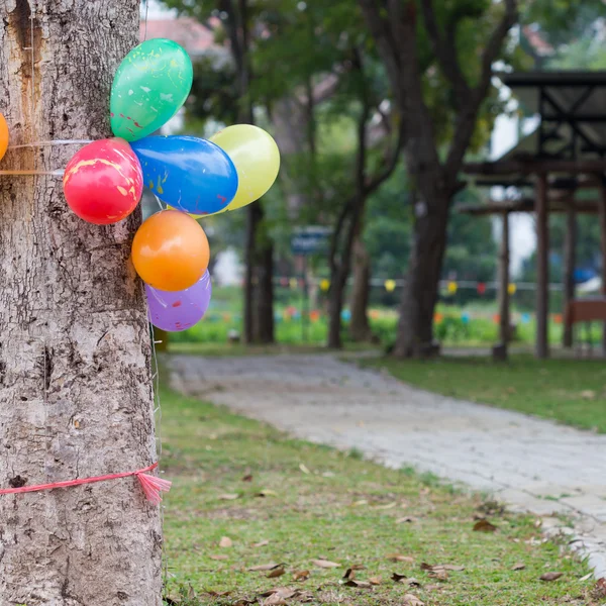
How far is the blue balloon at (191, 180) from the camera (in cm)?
586.0
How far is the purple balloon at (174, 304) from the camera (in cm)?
669.5
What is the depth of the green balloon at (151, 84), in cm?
574.8
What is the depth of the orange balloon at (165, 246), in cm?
575.5
